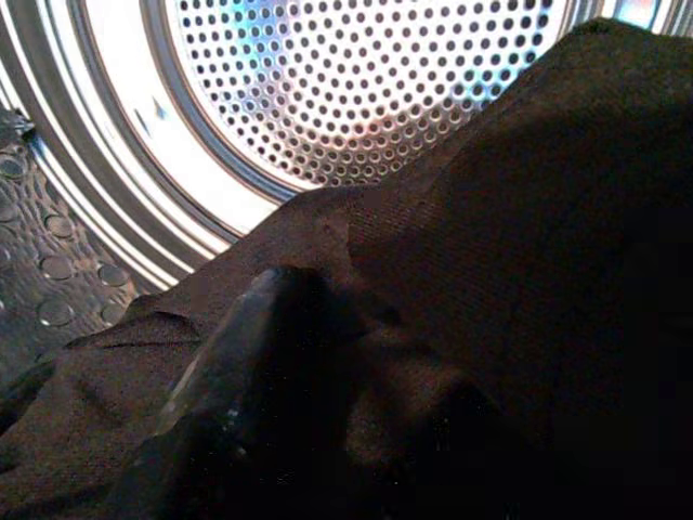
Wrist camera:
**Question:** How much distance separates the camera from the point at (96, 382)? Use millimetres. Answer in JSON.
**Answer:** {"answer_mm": 93}

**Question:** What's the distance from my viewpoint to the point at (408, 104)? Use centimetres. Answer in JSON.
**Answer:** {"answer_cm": 37.5}

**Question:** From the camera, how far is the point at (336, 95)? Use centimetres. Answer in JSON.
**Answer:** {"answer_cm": 38.7}

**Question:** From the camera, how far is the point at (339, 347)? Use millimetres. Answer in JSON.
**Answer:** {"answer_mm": 95}

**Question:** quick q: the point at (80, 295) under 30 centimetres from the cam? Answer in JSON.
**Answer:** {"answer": false}

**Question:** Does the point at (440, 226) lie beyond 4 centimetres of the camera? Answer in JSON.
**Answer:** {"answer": true}

